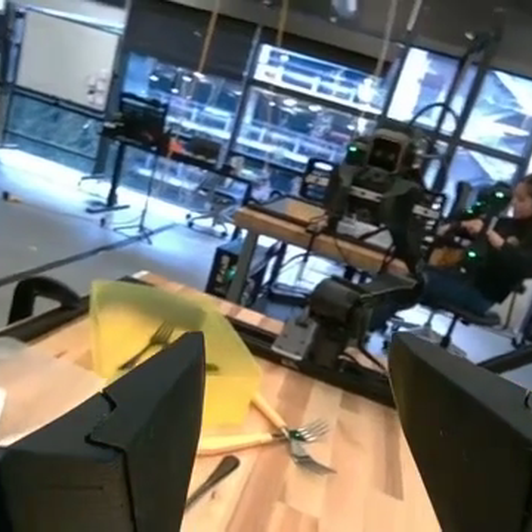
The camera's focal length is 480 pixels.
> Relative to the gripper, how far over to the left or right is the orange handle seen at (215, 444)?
Left 54mm
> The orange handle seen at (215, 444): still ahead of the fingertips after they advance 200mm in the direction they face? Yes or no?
Yes
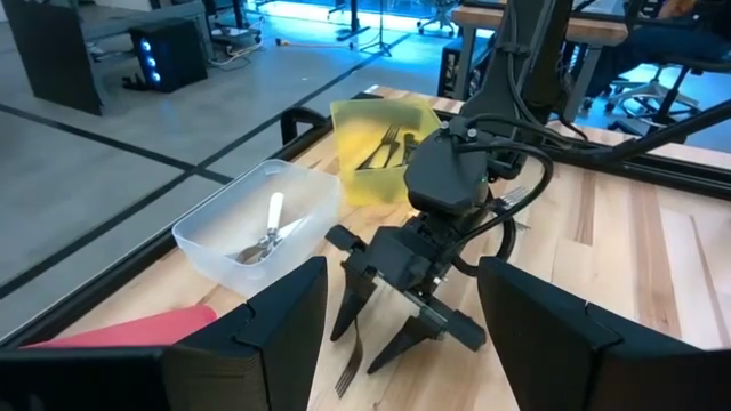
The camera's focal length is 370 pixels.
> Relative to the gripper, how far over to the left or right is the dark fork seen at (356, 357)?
Left 23mm
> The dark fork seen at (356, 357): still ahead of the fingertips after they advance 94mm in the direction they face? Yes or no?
Yes
